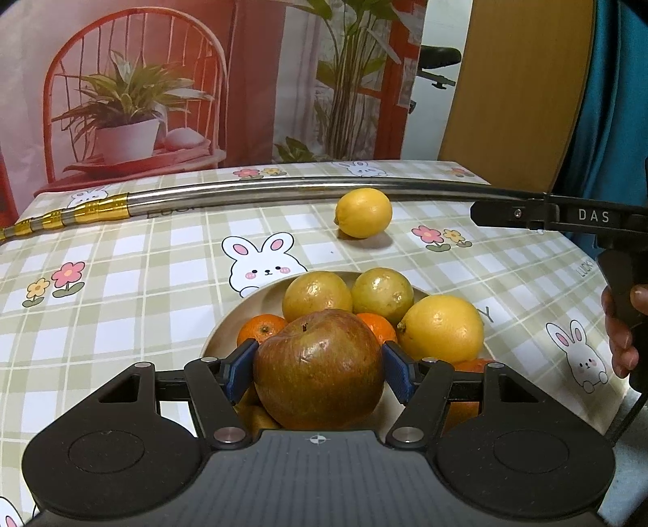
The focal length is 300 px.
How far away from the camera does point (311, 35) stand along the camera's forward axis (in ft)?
1.702

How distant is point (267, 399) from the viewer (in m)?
0.121

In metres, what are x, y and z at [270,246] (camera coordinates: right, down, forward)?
(-0.049, -0.027, 0.302)

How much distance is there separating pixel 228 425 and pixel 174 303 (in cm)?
19.0

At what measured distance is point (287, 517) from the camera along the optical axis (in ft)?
0.122

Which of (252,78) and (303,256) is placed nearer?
(303,256)

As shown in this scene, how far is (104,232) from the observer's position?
28.8 centimetres

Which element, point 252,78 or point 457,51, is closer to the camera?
point 252,78

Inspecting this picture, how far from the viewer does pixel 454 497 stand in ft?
0.127

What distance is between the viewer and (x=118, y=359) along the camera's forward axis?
17.7cm

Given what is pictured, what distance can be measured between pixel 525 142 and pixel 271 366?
2.454 ft

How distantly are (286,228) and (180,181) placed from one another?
20.8 centimetres

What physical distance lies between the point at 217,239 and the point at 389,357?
0.234 meters

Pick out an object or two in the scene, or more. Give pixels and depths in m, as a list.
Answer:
- tangerine [261, 329]: 0.177 m
- large lemon [441, 328]: 0.170 m
- bowl [247, 302]: 0.202 m

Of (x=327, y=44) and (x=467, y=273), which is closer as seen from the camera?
(x=467, y=273)

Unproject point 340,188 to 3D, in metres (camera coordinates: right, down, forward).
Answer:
(0.028, -0.111, 0.387)

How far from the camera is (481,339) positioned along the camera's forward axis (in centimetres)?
17.0

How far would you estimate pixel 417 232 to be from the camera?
359mm
